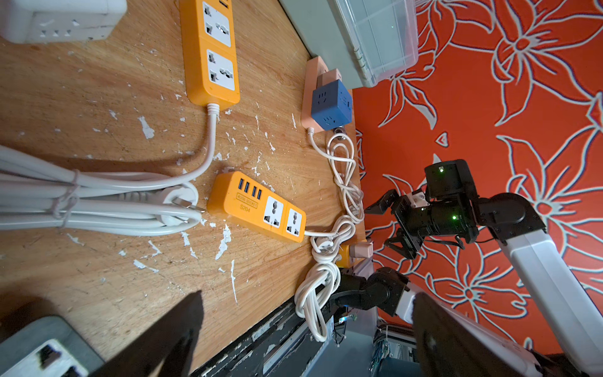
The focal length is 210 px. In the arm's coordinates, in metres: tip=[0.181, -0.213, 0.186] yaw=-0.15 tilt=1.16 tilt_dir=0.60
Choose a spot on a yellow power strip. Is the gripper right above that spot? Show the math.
Yellow power strip: at (241, 202)
Where the gripper would land: (136, 268)
Offset right in the picture ≈ 0.083 m
Offset up in the picture ≈ 0.059 m
Picture right, in the arm's axes = (cos(yaw), sin(yaw)) = (cos(-0.15), sin(-0.15)) = (0.989, -0.149)
Picture up, in the arm's axes = (-sin(yaw), cos(yaw)) = (0.149, 0.989)
Move = offset right × picture right + offset up × picture up = 0.083 × (0.989, -0.149) + 0.059 × (0.149, 0.989) = (0.091, 0.046) m
Target = tip + move = (0.181, -0.213) + (0.091, 0.046) = (0.272, -0.167) m
Length of the move = √(0.091² + 0.046²) = 0.102 m
Lined up (within 0.02 m)? 0.102 ≥ 0.02, so no
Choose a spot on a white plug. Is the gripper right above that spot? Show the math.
White plug: at (57, 26)
Where the gripper would land: (136, 268)
Offset right in the picture ≈ -0.074 m
Offset up in the picture ≈ 0.151 m
Picture right, in the arm's axes = (cos(yaw), sin(yaw)) = (cos(-0.15), sin(-0.15)) = (0.989, -0.149)
Picture up, in the arm's axes = (-sin(yaw), cos(yaw)) = (0.149, 0.989)
Move = offset right × picture right + offset up × picture up = -0.074 × (0.989, -0.149) + 0.151 × (0.149, 0.989) = (-0.051, 0.160) m
Target = tip + move = (0.181, -0.213) + (-0.051, 0.160) = (0.130, -0.053) m
Length of the move = √((-0.051)² + 0.160²) = 0.168 m
Lined up (within 0.02 m)? 0.168 ≥ 0.02, so no
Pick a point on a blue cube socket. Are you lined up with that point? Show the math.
Blue cube socket: at (331, 98)
Where the gripper would land: (136, 268)
Offset right in the picture ≈ 0.231 m
Offset up in the picture ≈ 0.245 m
Picture right, in the arm's axes = (cos(yaw), sin(yaw)) = (cos(-0.15), sin(-0.15)) = (0.989, -0.149)
Picture up, in the arm's axes = (-sin(yaw), cos(yaw)) = (0.149, 0.989)
Move = offset right × picture right + offset up × picture up = 0.231 × (0.989, -0.149) + 0.245 × (0.149, 0.989) = (0.265, 0.208) m
Target = tip + move = (0.181, -0.213) + (0.265, 0.208) = (0.446, -0.005) m
Length of the move = √(0.265² + 0.208²) = 0.337 m
Lined up (within 0.02 m)? 0.337 ≥ 0.02, so no
